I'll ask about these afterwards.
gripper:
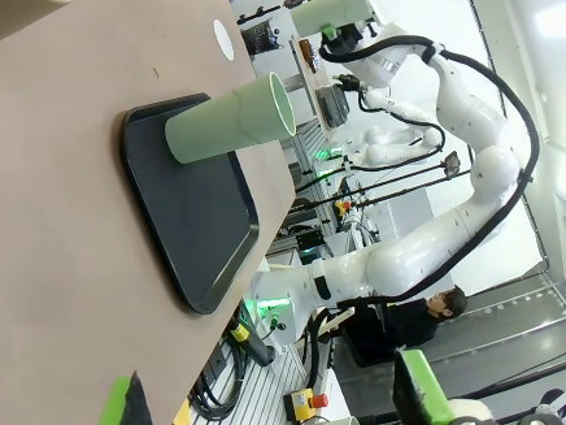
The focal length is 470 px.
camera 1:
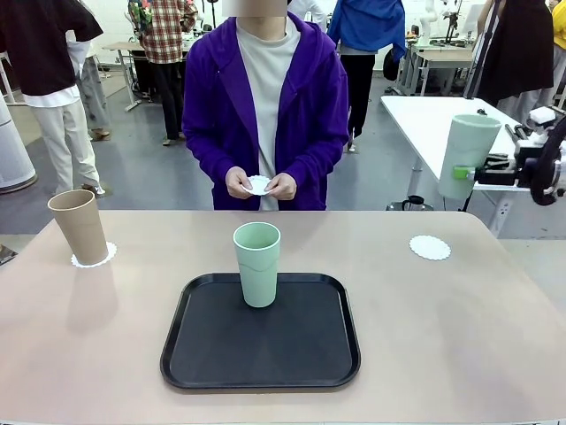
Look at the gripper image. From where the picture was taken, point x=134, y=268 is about 453 mm away.
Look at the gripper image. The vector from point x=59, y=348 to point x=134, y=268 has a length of 146 mm.
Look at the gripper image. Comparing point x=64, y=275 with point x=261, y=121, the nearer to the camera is point x=64, y=275.
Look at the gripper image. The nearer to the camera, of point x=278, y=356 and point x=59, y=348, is point x=59, y=348.
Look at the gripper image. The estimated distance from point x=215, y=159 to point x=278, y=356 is 572 mm.
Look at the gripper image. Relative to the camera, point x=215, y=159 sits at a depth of 759 mm.
